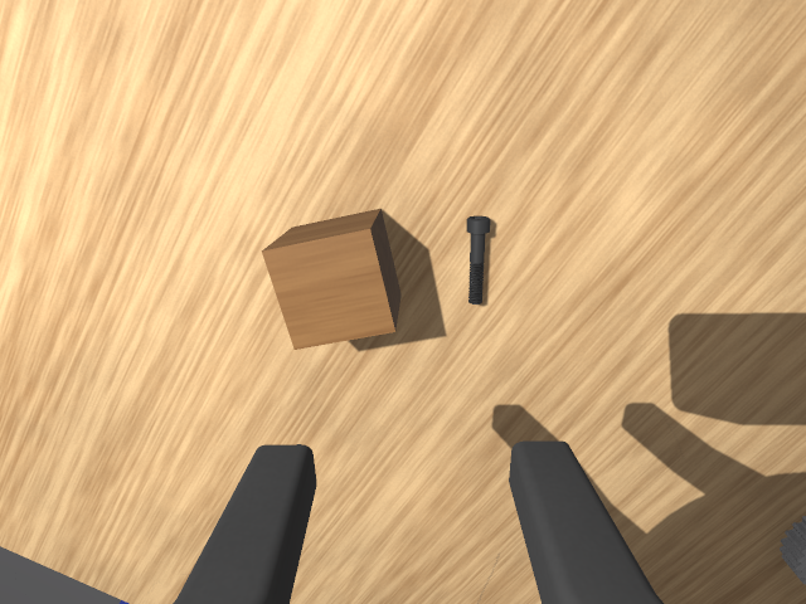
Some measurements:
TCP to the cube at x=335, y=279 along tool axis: 65 mm
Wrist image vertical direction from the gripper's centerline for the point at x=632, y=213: up
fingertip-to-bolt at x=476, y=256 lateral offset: right 23 mm
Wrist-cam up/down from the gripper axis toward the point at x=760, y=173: up
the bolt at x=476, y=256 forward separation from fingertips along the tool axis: 89 mm
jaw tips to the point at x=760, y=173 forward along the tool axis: 92 mm
